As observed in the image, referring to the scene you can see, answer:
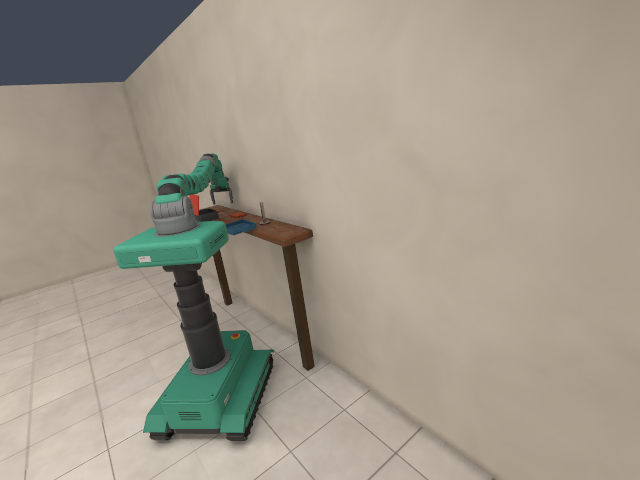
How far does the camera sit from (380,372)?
1.552m

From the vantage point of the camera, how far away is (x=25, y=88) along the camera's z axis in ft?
10.548

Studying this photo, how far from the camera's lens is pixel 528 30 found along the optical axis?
0.740 m

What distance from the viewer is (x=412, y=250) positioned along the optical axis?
118.6 centimetres

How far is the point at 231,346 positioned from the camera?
5.730 feet

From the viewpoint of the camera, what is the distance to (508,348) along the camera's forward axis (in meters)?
1.007

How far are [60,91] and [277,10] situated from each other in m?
3.182

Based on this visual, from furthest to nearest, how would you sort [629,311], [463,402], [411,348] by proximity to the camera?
[411,348] > [463,402] > [629,311]

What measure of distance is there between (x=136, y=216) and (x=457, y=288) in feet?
12.872

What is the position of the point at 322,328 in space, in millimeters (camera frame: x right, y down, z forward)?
(14, 483, 1855)

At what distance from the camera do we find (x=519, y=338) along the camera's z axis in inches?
38.18

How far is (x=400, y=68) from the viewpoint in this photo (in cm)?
101.2

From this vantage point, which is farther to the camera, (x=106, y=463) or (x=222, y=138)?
(x=222, y=138)

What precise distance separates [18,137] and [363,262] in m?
3.728

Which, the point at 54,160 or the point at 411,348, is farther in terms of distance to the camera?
the point at 54,160

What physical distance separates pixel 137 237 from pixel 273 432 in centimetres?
103.1

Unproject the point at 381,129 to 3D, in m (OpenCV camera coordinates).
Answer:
(0.206, -0.369, 1.135)

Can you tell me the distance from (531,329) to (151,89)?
3.314 m

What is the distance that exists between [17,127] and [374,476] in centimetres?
414.2

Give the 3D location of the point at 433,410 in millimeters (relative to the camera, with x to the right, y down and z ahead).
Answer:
(450, 676, 1347)

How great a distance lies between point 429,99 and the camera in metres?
0.969

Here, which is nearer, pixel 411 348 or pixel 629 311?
pixel 629 311

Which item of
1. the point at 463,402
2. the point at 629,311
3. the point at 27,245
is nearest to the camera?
the point at 629,311
